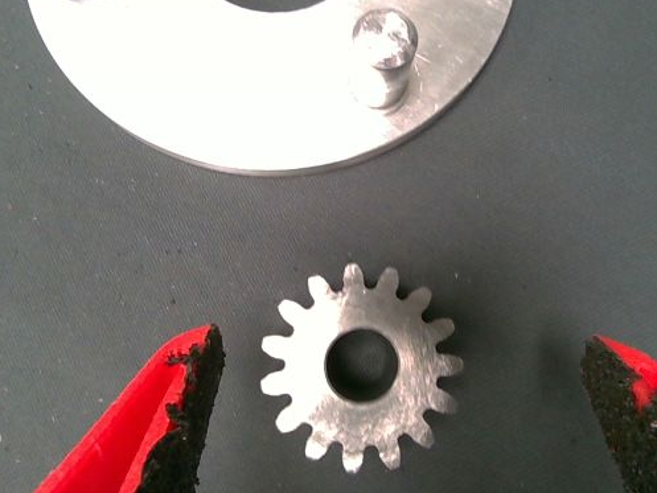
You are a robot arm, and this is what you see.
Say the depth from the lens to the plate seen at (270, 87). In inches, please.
About 5.3 in.
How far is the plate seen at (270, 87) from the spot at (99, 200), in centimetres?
About 5.3 cm.
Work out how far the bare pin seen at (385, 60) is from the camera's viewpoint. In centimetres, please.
About 11.0 cm.
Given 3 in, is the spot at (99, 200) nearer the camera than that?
No.
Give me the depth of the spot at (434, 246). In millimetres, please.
About 132 mm.
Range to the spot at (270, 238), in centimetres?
About 13.3 cm.
